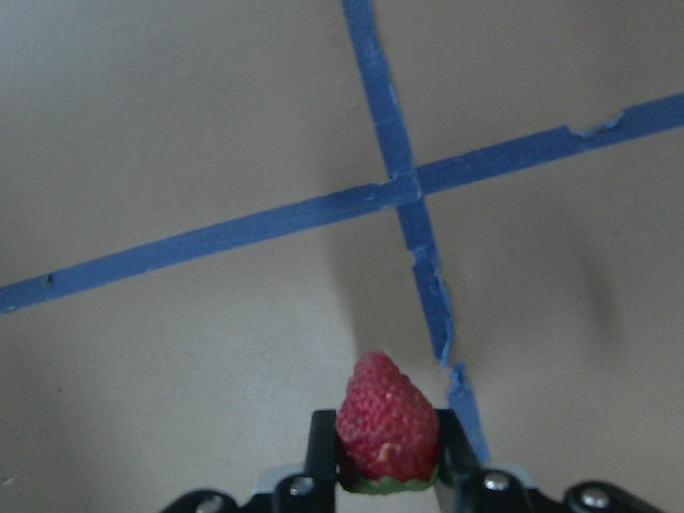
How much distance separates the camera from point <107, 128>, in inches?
7.0
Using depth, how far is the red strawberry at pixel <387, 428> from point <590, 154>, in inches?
4.1
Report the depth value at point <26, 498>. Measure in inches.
8.3
